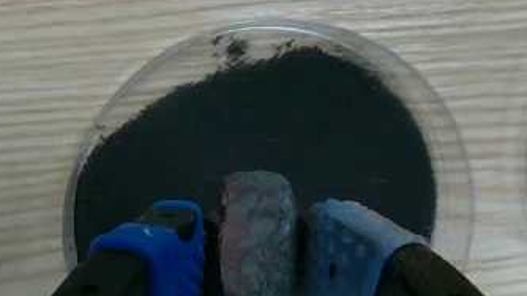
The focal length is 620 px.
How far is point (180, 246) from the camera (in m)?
0.120
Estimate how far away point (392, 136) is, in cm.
14.7
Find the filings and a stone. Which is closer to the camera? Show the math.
Filings: at (305, 133), depth ≈ 14.5 cm
Stone: at (256, 244), depth ≈ 12.4 cm
Compare the depths: 12.4 < 14.5
Answer: stone
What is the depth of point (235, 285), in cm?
13.1
